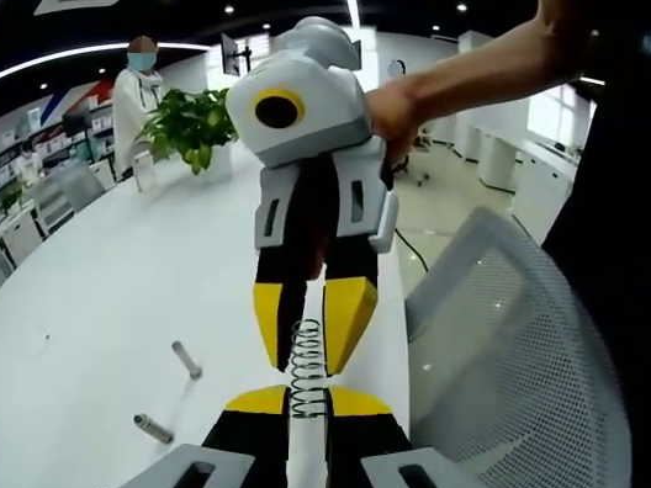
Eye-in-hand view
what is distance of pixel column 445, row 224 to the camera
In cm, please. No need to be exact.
Roughly 220 centimetres.
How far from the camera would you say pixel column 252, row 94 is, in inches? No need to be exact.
Pixel column 252, row 94 sits about 5 inches away.
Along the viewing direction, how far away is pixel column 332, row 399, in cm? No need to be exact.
Looks like 9 centimetres.
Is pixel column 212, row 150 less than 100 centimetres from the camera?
Yes
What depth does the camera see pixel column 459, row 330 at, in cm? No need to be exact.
About 27 centimetres.
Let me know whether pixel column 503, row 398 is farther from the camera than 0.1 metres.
Yes
